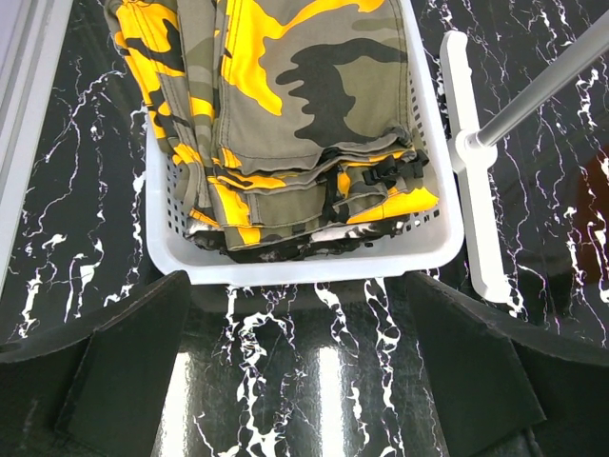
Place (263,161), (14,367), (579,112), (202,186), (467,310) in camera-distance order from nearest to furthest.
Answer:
(14,367) → (467,310) → (202,186) → (263,161) → (579,112)

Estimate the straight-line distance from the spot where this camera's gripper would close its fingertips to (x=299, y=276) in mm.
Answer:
145

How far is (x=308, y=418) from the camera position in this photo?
0.356 meters

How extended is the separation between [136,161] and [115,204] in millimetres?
54

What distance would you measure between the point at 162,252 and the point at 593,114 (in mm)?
615

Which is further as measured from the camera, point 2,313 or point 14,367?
point 2,313

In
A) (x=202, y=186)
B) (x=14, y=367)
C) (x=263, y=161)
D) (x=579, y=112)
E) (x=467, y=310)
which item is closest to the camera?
(x=14, y=367)

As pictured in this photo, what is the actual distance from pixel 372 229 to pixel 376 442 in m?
0.207

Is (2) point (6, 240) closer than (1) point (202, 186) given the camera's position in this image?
No

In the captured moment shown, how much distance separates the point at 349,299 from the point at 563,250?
284 mm

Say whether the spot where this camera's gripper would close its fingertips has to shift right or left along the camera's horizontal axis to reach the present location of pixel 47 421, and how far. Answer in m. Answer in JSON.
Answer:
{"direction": "left", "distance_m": 0.044}

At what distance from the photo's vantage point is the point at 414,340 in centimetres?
39.5

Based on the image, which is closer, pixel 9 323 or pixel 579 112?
pixel 9 323

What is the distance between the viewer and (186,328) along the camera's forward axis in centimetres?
36.5

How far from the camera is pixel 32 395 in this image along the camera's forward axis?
6.1cm

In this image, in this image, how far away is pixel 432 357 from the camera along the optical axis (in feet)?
0.405

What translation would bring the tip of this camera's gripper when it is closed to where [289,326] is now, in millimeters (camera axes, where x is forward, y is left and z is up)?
(231, 15, -77)

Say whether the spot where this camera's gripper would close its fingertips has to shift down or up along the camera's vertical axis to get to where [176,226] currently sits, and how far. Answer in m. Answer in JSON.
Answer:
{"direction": "up", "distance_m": 0.024}

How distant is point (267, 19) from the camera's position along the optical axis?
0.374 meters

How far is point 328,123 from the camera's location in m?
0.345

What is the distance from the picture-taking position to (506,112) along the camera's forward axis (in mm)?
385

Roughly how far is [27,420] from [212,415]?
320mm

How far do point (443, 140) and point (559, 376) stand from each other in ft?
1.051

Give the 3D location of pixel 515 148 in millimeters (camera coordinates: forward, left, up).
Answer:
(495, -282, 113)

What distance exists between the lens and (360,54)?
342 millimetres

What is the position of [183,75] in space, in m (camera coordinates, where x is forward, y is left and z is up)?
(0.326, 0.108, 0.138)

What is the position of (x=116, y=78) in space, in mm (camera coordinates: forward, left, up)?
(440, 227, 184)
